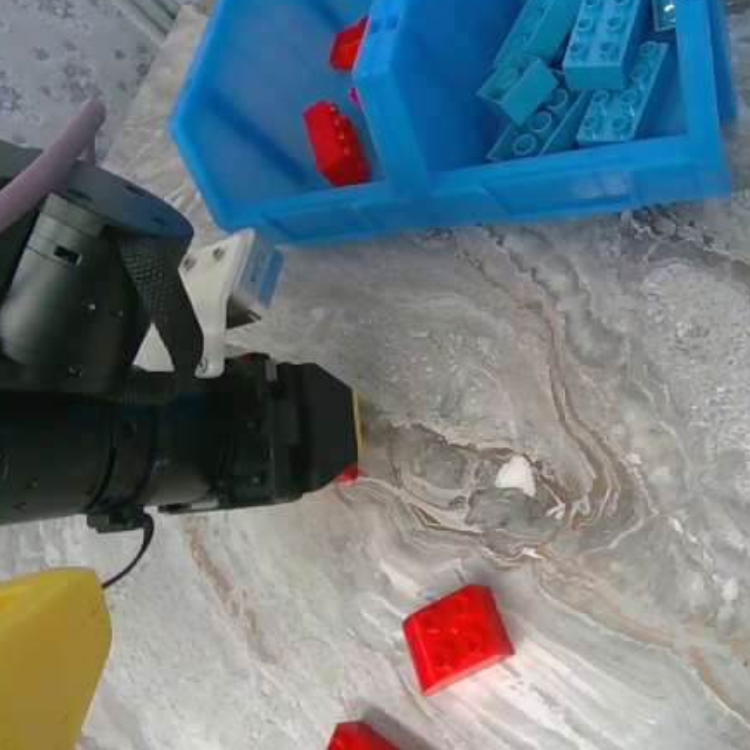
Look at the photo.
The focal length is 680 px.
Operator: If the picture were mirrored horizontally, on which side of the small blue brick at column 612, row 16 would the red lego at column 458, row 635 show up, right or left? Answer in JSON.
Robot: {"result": "right"}
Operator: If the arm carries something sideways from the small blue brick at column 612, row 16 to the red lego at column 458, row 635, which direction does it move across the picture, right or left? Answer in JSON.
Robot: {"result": "left"}
